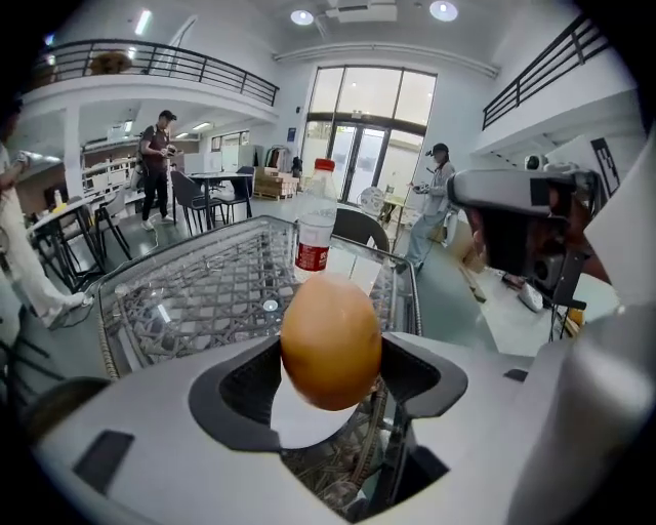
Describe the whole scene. A gripper is in front of a glass-topped table in a bright, high-ceilinged room with railed upper levels and tall glass doors. A few people stand around the room, among tables and chairs. Other equipment is visible at the right.
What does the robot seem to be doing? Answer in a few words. Holding an egg-like object in its gripper
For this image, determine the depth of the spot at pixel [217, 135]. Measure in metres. Around 4.41 meters.
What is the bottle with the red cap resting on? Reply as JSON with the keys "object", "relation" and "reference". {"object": "bottle with red cap", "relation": "on", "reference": "glass-topped table"}
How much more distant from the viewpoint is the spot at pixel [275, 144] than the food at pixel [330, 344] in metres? Around 3.97 meters.
